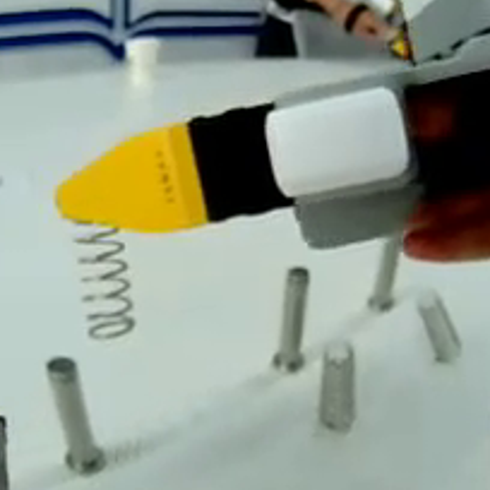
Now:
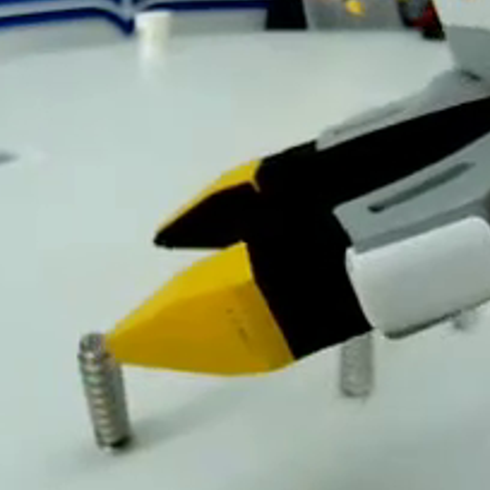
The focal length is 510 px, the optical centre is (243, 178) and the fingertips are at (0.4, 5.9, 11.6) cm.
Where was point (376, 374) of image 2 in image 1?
[357, 407]
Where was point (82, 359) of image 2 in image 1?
[52, 381]
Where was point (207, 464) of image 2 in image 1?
[179, 487]
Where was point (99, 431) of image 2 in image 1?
[70, 452]
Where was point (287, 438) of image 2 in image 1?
[262, 464]
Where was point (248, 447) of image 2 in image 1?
[222, 469]
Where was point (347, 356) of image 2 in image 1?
[328, 389]
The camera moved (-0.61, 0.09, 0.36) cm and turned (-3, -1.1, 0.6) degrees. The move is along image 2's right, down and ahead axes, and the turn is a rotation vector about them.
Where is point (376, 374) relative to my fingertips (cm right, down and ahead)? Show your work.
In image 1: (357, 407)
Lens distortion: too large to triangulate
Depth ≈ 23.3 cm
Right of the camera ≈ 6.6 cm
Down from the camera ≈ 9.7 cm
From the fingertips = (right, down, depth) − fingertips = (6.6, 9.7, 23.3) − (0.4, 5.9, 11.6) = (6.2, 3.8, 11.7) cm
Between the fingers? no
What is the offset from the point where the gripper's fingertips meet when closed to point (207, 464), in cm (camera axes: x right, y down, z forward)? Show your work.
In image 1: (179, 487)
Lens distortion: too large to triangulate
Depth ≈ 18.3 cm
Right of the camera ≈ -1.5 cm
Down from the camera ≈ 11.6 cm
From the fingertips = (right, down, depth) − fingertips = (-1.5, 11.6, 18.3) − (0.4, 5.9, 11.6) = (-1.9, 5.7, 6.7) cm
Between the fingers? no
